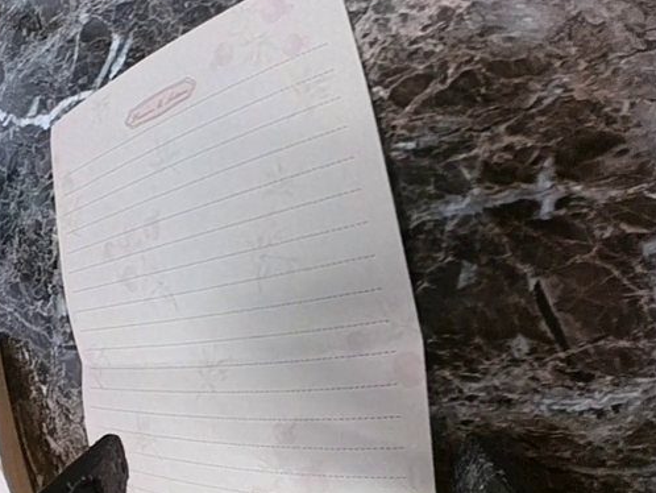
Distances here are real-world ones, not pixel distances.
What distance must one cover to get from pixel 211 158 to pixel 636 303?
0.117 metres

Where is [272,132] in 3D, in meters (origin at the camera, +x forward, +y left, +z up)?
(0.118, 0.015, 0.031)

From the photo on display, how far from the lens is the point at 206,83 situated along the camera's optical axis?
127 mm

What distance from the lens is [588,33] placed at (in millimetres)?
82

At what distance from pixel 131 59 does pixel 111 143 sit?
32 millimetres

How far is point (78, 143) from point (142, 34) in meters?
0.051

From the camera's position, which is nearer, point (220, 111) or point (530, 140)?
point (530, 140)

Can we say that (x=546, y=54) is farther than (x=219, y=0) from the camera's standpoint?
No

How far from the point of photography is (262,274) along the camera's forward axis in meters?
0.121

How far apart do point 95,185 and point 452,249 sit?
12.9 centimetres

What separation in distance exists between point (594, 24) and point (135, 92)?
14.2 cm

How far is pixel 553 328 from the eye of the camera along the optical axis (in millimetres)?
90

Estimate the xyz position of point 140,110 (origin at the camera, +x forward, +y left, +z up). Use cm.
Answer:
(14.1, 6.4, 4.7)

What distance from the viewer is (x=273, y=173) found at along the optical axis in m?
0.118

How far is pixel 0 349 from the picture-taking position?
8.01 inches

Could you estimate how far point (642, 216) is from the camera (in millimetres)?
81

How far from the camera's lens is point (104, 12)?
0.151 metres

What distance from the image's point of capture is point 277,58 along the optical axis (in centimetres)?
11.6

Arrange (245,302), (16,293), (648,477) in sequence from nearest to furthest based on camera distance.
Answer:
1. (648,477)
2. (245,302)
3. (16,293)

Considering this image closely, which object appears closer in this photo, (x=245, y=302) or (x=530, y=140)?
(x=530, y=140)

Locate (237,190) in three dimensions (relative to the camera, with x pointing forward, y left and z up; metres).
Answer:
(0.124, 0.025, 0.016)

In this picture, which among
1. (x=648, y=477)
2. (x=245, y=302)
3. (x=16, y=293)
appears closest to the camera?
(x=648, y=477)

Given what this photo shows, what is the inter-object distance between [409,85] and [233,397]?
9.9cm
